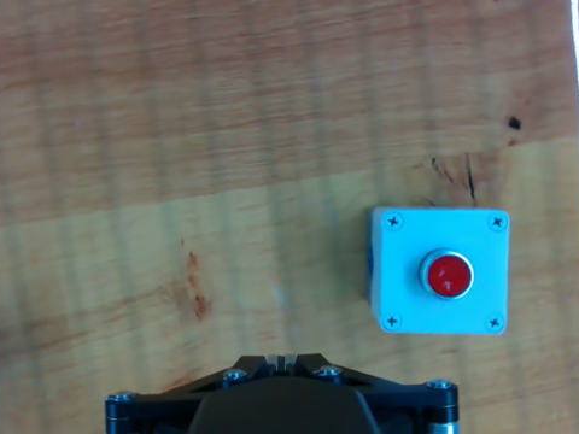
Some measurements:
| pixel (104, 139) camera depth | 16.0 inches |
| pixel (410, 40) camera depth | 15.7 inches |
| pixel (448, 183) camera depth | 15.9 inches |
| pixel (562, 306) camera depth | 16.1 inches |
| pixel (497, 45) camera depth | 15.7 inches |
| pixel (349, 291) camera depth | 16.2 inches |
